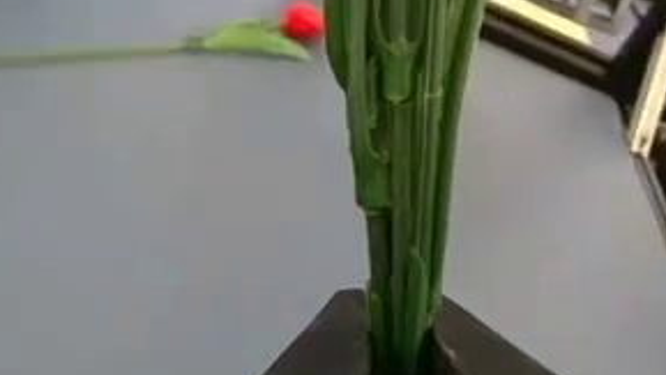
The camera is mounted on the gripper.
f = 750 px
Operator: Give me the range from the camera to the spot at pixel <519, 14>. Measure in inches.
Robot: The camera is 35.3 in from the spot at pixel <519, 14>.
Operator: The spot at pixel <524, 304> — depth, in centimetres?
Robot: Approximately 51.1 cm.
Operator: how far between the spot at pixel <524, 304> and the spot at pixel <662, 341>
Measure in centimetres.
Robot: It comes to 12.1 cm.
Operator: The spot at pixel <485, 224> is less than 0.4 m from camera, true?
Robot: No
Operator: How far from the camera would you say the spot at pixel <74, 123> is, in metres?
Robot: The spot at pixel <74, 123> sits about 0.462 m away.
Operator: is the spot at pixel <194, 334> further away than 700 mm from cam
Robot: No
